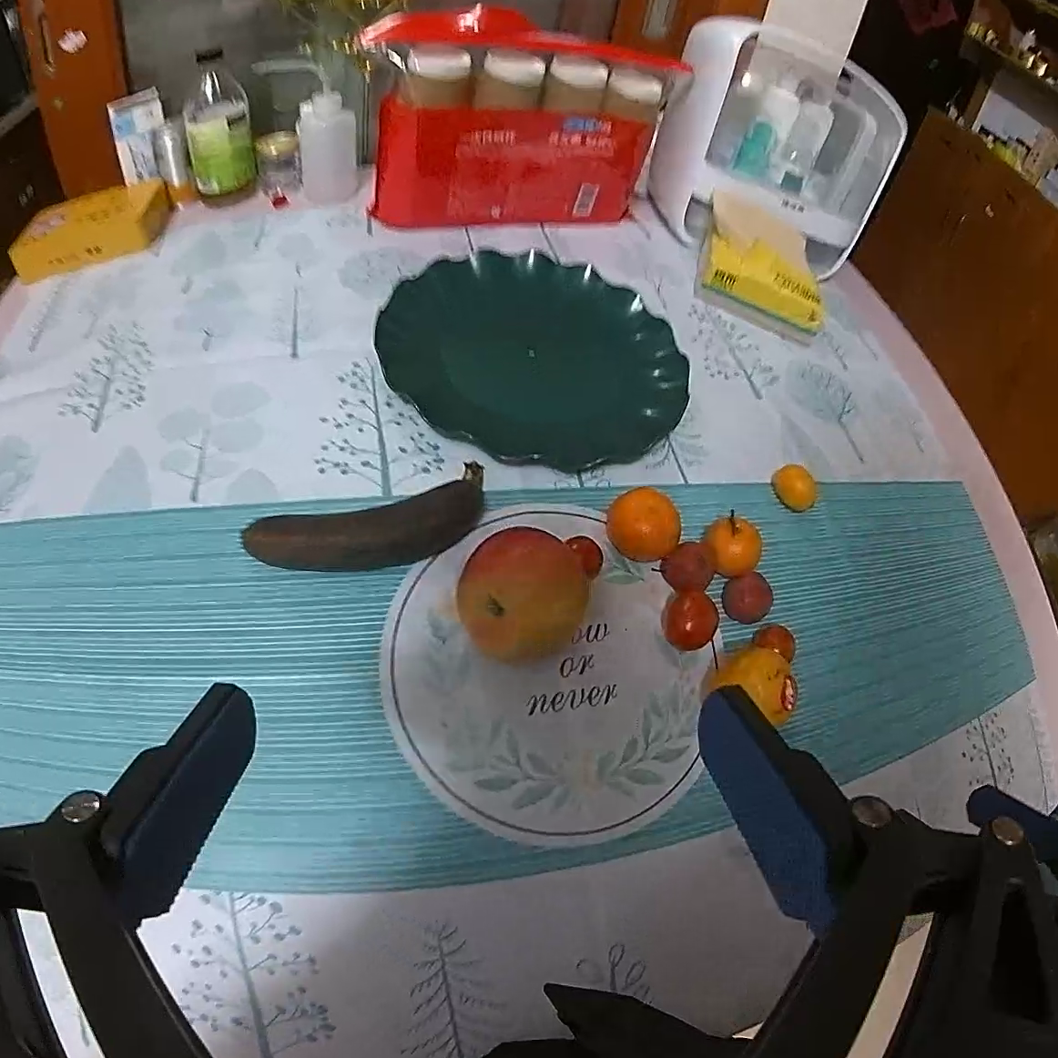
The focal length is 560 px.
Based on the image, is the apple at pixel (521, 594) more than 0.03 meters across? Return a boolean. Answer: True
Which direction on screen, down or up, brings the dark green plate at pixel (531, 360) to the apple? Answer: Down.
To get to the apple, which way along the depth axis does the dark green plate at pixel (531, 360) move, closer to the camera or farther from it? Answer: Closer.
